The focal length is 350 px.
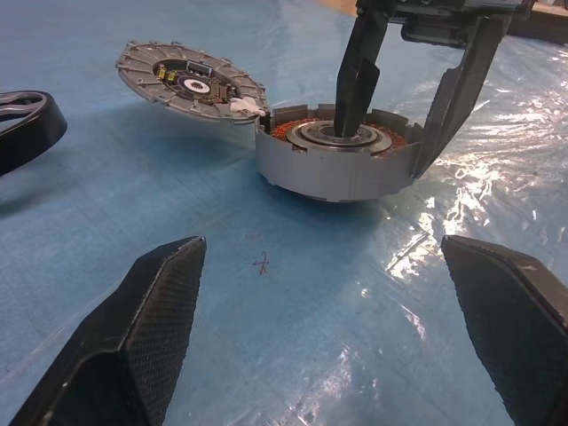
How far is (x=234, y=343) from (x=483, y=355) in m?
0.087

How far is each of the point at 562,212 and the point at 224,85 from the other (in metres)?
0.241

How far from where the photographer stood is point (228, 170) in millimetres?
208

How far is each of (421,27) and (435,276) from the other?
0.124 metres

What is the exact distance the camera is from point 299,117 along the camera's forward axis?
0.700 feet

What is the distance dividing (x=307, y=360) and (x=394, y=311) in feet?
0.158

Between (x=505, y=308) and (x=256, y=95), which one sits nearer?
(x=505, y=308)

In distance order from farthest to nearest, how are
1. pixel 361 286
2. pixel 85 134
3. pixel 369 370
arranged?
pixel 85 134 → pixel 361 286 → pixel 369 370

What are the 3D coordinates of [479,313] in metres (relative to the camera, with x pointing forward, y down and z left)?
(0.084, 0.024, -0.048)

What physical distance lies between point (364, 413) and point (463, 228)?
0.419ft

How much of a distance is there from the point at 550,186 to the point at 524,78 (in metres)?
0.272

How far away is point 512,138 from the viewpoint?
30.7 centimetres

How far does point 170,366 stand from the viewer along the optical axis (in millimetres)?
75

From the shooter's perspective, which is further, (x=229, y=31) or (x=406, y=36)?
(x=229, y=31)

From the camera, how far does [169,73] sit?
0.213 m

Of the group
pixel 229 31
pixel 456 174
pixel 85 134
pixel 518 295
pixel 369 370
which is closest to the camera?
pixel 518 295

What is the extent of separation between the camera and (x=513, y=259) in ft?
0.253

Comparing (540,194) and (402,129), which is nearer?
(402,129)

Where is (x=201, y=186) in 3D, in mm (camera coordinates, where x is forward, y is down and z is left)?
(195, -16, 46)

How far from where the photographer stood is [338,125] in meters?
0.195

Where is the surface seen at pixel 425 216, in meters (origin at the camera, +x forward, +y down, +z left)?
(0.207, 0.001, -0.084)

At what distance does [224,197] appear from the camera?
191 millimetres

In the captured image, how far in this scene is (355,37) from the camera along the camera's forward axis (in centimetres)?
17.8
